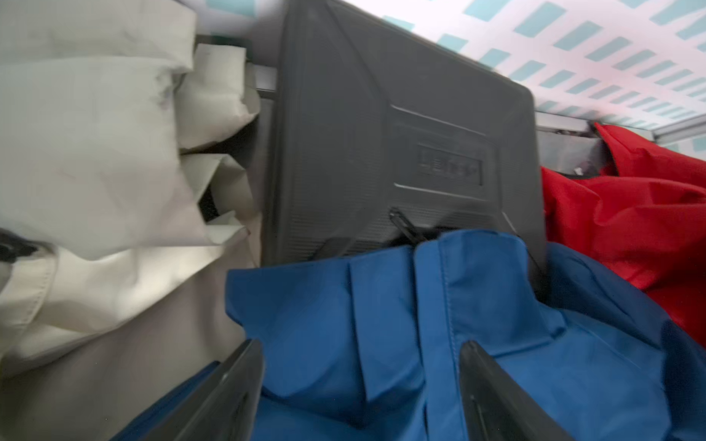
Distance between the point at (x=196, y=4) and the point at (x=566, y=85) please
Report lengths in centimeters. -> It comes to 40.7 centimeters.
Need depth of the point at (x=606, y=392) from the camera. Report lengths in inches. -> About 5.5 inches from the camera.
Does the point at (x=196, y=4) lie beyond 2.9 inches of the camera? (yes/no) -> Yes.
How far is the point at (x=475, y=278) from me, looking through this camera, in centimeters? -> That's 15.3 centimeters.
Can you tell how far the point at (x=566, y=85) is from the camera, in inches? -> About 12.4 inches from the camera.
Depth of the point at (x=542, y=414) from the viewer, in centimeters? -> Maybe 6.1 centimeters.
